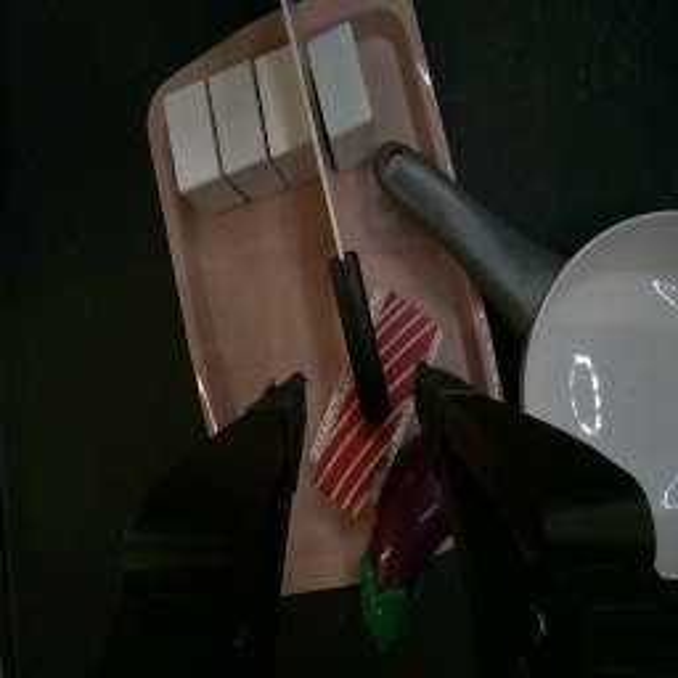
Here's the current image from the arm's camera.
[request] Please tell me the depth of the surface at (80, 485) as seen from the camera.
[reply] roughly 240mm
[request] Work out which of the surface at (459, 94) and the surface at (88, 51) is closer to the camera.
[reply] the surface at (459, 94)
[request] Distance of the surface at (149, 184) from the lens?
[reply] roughly 240mm
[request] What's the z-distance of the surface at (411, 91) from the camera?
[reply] roughly 207mm
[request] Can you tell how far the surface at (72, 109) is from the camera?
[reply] roughly 248mm
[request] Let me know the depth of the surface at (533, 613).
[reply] roughly 75mm
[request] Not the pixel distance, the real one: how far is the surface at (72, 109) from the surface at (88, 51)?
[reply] roughly 28mm
